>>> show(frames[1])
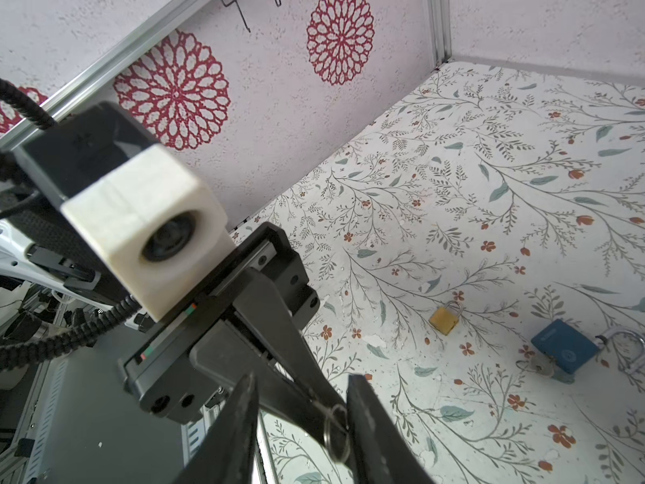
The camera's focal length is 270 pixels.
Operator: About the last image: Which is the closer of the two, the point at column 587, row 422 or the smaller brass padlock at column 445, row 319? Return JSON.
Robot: {"value": "point at column 587, row 422"}
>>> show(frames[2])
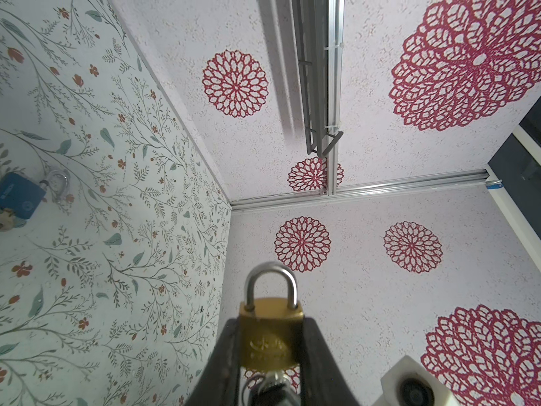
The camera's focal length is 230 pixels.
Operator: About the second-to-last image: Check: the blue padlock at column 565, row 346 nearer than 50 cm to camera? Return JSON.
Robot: {"value": true}
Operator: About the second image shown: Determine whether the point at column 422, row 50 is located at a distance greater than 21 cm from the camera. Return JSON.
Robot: {"value": true}
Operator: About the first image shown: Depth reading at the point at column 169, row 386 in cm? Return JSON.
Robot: {"value_cm": 11.5}
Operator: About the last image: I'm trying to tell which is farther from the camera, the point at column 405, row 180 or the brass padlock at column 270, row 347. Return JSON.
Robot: {"value": "point at column 405, row 180"}
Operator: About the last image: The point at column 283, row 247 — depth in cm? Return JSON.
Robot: {"value_cm": 84.4}
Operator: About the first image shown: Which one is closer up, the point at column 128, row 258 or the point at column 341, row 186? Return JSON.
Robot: {"value": "point at column 128, row 258"}
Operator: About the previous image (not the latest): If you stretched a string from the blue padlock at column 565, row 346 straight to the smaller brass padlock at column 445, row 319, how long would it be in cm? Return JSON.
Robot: {"value_cm": 10.6}
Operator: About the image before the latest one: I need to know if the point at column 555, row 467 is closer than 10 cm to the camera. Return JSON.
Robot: {"value": false}
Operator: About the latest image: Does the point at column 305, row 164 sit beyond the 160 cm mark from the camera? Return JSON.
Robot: {"value": false}
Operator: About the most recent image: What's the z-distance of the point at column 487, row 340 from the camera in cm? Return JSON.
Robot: {"value_cm": 58.0}
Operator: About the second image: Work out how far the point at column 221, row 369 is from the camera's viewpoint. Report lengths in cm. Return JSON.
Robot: {"value_cm": 6.2}
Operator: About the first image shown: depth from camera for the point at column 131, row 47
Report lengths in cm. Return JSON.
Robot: {"value_cm": 42.7}
